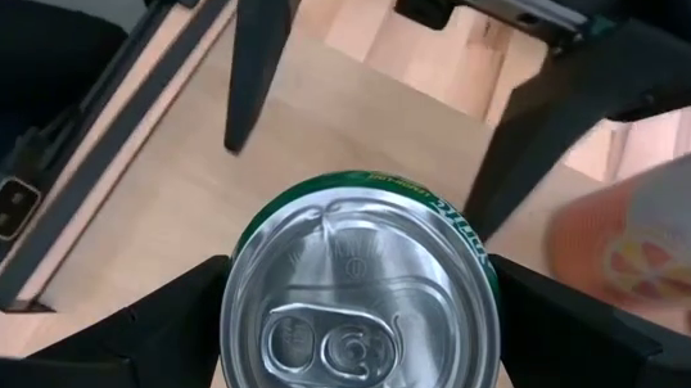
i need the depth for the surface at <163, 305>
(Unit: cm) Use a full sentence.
From the viewpoint of this photo, the surface at <163, 305> is 7.4cm away.
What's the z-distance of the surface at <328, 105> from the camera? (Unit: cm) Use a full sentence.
The surface at <328, 105> is at a depth of 23.6cm.
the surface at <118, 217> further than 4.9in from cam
Yes
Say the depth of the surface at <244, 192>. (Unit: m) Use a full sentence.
The camera sees the surface at <244, 192> at a depth of 0.210m.
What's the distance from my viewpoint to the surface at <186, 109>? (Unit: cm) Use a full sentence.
In camera coordinates, the surface at <186, 109> has a depth of 21.6cm.
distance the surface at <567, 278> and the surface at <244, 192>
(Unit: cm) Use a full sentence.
In the real scene, the surface at <567, 278> and the surface at <244, 192> are separated by 17.4cm, point to point.
